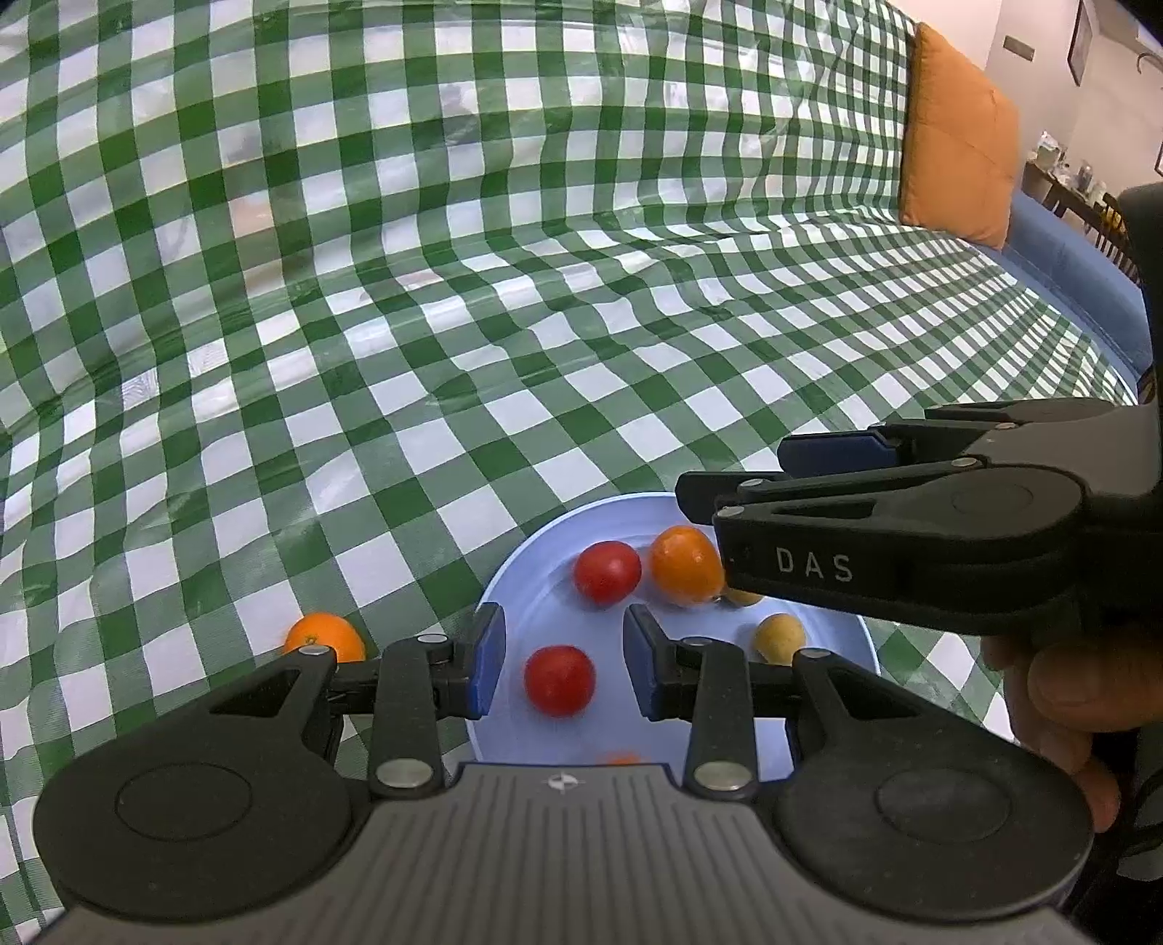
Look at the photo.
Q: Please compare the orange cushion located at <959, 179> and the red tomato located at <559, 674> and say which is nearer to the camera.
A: The red tomato.
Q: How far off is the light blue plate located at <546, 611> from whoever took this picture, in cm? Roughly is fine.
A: Approx. 26 centimeters.
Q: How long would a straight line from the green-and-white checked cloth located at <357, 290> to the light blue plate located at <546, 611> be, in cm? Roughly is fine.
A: Approx. 31 centimeters.
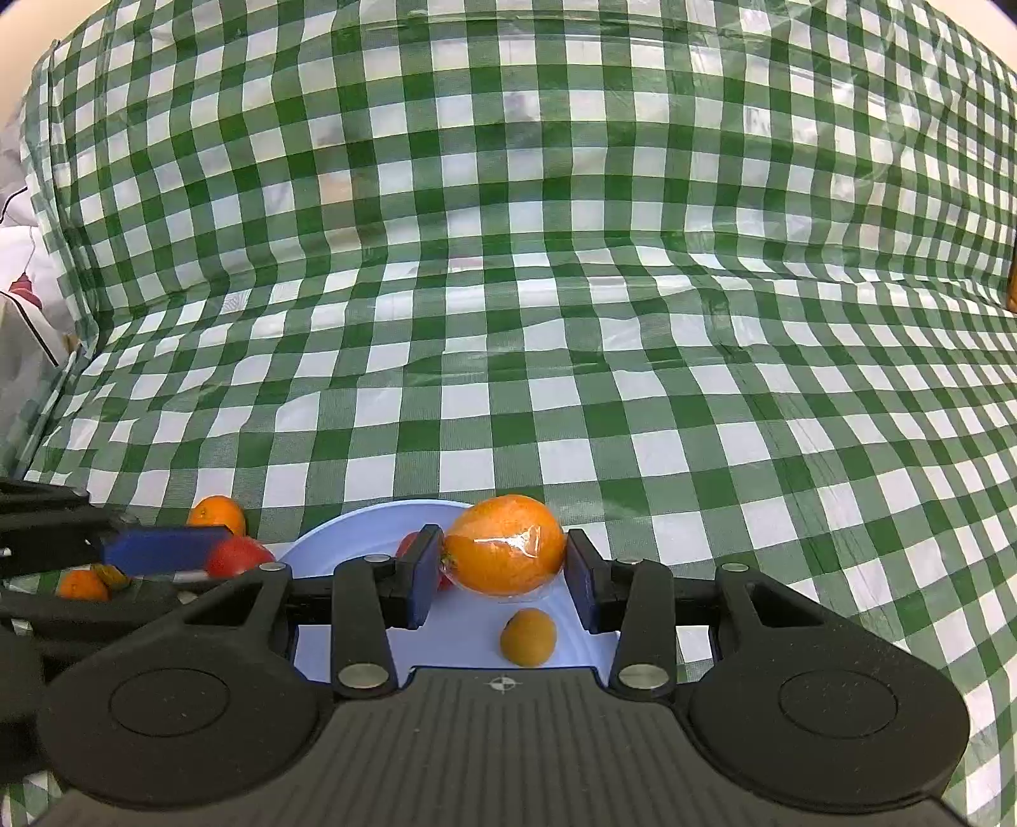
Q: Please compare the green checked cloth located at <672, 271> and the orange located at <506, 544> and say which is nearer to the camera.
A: The orange.
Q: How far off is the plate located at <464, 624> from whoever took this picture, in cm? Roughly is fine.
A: Approx. 23 centimeters.
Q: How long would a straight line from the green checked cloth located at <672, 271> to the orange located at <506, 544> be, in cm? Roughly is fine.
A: Approx. 38 centimeters.
